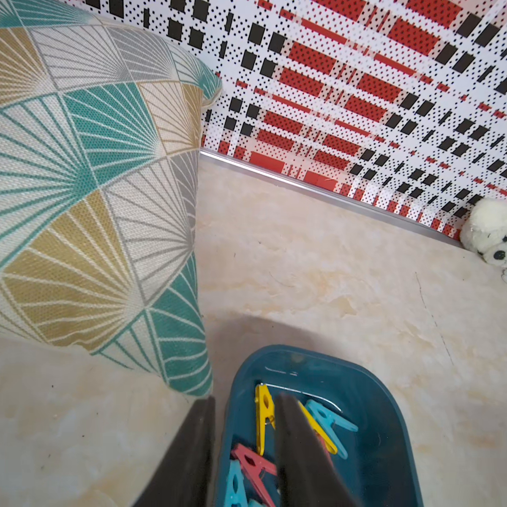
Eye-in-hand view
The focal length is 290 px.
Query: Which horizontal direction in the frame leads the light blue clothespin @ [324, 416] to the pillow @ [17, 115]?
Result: Left.
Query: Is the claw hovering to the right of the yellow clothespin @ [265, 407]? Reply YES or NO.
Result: NO.
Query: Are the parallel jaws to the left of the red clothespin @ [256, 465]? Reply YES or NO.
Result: YES.
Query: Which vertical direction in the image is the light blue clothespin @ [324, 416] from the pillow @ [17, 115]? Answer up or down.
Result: Down.
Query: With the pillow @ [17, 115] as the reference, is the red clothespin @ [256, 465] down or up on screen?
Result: Down.
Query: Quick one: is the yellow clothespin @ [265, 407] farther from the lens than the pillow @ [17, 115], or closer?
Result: Farther.
